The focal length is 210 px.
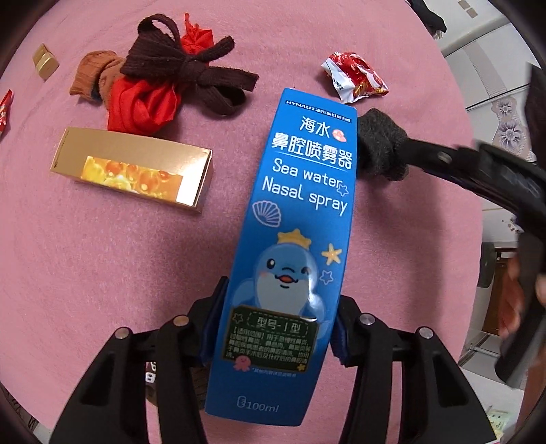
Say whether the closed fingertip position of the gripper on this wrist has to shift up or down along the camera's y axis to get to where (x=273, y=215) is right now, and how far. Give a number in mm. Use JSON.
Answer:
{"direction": "up", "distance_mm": 40}

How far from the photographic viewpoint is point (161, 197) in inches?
3.87

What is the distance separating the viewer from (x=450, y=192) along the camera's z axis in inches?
8.35

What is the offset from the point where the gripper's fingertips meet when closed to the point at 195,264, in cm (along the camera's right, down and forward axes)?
(-5.2, -1.1, 0.1)

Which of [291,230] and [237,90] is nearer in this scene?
[291,230]

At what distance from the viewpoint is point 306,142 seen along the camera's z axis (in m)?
0.094

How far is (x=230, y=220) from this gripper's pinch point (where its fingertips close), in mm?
50

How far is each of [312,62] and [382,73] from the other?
10.6 cm

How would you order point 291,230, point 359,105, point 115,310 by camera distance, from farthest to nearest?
1. point 359,105
2. point 115,310
3. point 291,230

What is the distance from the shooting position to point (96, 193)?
0.111m

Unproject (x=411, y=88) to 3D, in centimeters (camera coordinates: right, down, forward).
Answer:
(19.7, -20.0, 20.1)

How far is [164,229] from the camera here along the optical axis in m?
0.126

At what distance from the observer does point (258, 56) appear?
0.145 metres

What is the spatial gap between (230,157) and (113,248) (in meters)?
0.106

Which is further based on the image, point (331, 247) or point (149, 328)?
point (149, 328)

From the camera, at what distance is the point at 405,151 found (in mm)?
120

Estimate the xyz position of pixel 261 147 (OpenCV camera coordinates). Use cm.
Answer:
(-0.9, -5.9, 14.4)

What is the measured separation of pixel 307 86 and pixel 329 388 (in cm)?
28.3

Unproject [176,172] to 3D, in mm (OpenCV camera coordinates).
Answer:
(-52, -29, 100)

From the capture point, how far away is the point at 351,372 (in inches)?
6.30

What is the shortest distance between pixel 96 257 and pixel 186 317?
0.101m

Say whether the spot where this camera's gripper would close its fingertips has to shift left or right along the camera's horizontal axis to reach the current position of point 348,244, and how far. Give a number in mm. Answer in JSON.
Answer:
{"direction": "right", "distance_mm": 32}

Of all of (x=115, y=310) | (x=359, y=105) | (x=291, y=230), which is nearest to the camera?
(x=291, y=230)

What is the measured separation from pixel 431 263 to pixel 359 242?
122mm

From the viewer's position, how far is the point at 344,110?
0.329ft

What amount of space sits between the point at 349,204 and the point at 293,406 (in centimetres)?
9.6
